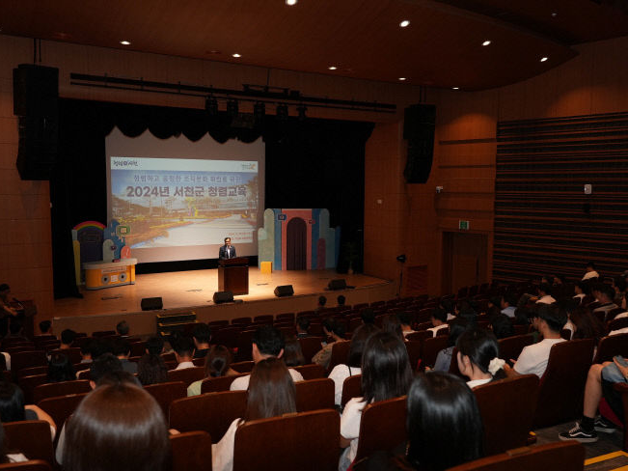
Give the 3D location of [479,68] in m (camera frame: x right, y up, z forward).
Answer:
(3.59, 3.62, 11.52)

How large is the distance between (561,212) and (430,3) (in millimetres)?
6767

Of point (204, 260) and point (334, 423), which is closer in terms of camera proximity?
point (334, 423)

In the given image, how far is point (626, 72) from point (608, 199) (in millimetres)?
2692

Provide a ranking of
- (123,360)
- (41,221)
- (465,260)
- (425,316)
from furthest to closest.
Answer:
(465,260) > (41,221) > (425,316) > (123,360)

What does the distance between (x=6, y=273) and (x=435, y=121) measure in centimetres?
1073

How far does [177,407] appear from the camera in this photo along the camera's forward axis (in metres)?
2.72

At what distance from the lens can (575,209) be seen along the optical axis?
40.5 ft

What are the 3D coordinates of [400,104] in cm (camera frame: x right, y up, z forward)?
(233, 351, 1427)

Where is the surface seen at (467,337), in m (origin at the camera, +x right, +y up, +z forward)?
(0.85, -0.56, 2.94)

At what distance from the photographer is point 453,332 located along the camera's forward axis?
4.59 m

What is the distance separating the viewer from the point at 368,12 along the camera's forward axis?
802 cm

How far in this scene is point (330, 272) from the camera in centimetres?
1607

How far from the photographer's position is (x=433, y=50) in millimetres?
10157

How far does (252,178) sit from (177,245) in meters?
2.95

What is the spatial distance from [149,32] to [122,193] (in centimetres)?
583

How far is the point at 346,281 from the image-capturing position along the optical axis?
14.6 meters

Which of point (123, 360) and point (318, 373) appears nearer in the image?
point (318, 373)

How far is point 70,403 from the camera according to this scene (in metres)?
3.34

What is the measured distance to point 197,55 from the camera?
10.5 meters

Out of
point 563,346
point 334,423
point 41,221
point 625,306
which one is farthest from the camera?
point 41,221

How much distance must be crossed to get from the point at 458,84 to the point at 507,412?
38.6ft

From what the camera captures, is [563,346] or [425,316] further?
[425,316]
